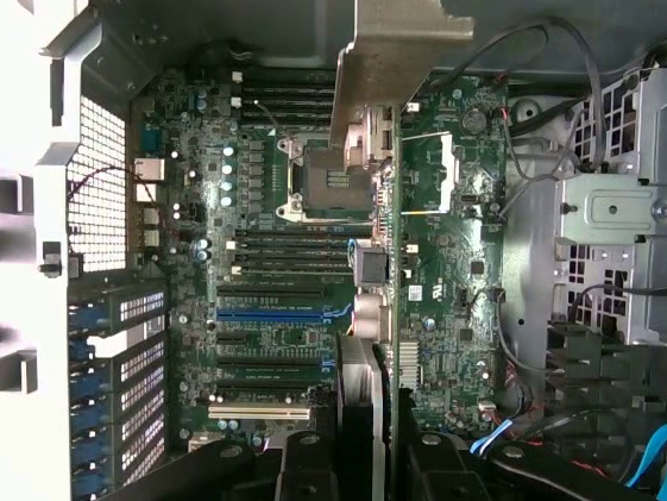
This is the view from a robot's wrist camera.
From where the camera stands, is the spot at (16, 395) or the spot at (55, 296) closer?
The spot at (55, 296).
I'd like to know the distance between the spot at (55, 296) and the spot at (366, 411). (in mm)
Looks like 205 mm.
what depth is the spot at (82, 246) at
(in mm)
Close to 293 mm.
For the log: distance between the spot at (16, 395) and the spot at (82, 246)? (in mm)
Roughly 221 mm in a straight line.
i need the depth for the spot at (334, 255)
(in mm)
I'd estimate 397 mm.
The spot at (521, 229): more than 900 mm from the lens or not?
No
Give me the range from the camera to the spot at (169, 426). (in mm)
The camera is 397 mm from the spot at (169, 426).
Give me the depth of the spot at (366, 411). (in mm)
Close to 117 mm.
